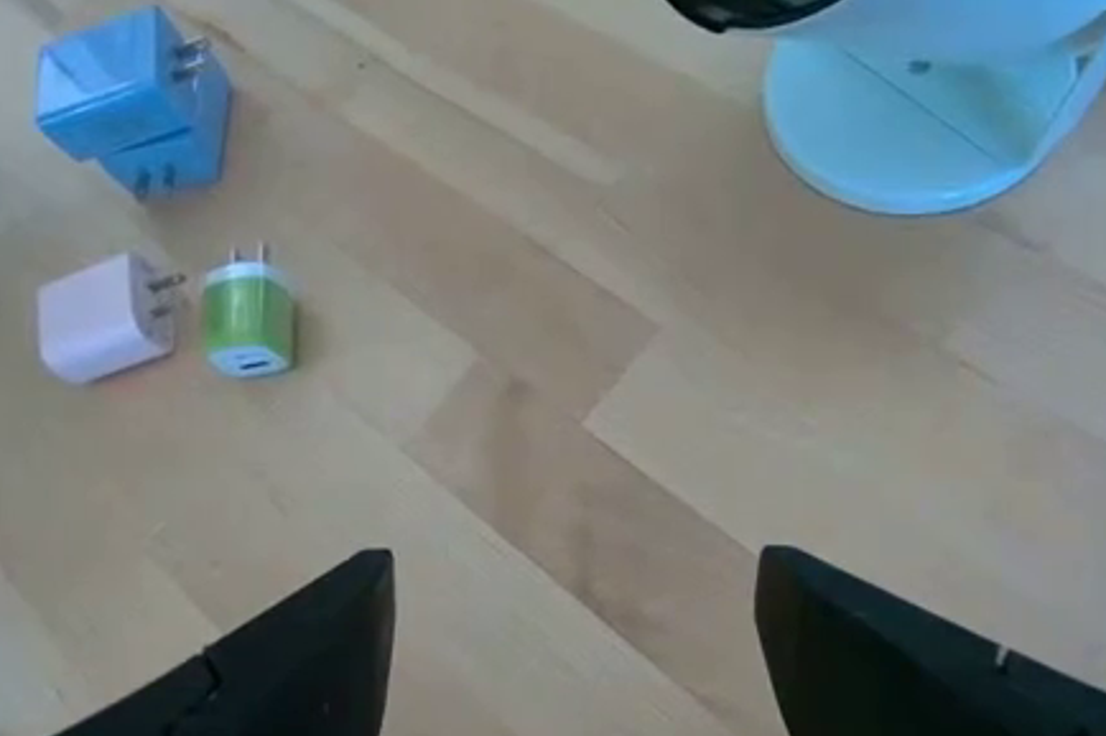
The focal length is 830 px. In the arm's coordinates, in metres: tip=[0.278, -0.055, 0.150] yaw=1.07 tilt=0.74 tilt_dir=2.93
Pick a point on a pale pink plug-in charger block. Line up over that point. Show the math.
Pale pink plug-in charger block: pixel (108, 324)
Where the gripper would land: (676, 677)
Gap right in the picture ~ -0.209 m
Gap up in the picture ~ 0.133 m
Picture right, in the arm's axes = (cos(yaw), sin(yaw)) = (cos(1.07), sin(1.07)) = (0.480, 0.877)
Picture up, in the arm's axes = (-sin(yaw), cos(yaw)) = (-0.877, 0.480)
Move = gap right * picture right + gap up * picture up = -0.209 * (0.480, 0.877) + 0.133 * (-0.877, 0.480) = (-0.217, -0.119) m
Goal = tip + move = (0.278, -0.055) + (-0.217, -0.119) = (0.061, -0.174) m
Distance to move = sqrt((-0.217)**2 + (-0.119)**2) = 0.247 m
Lined up before the move (within 0.02 m)? 0.247 >= 0.02, so no
